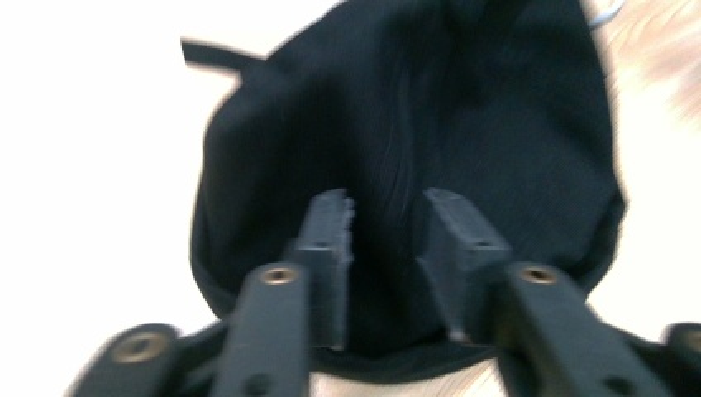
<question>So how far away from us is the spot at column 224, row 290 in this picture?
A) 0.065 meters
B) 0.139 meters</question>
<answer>B)</answer>
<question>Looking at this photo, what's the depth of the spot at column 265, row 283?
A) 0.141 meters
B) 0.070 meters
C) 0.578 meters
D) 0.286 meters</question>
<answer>B)</answer>
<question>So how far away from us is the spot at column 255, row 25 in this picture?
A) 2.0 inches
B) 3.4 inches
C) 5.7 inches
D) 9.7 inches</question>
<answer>D)</answer>
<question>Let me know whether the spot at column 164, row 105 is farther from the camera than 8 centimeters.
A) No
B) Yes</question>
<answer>B)</answer>
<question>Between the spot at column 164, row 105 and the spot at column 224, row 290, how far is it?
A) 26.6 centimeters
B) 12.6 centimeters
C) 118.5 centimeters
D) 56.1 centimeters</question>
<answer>B)</answer>
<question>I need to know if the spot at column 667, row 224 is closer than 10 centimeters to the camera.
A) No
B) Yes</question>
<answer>A)</answer>
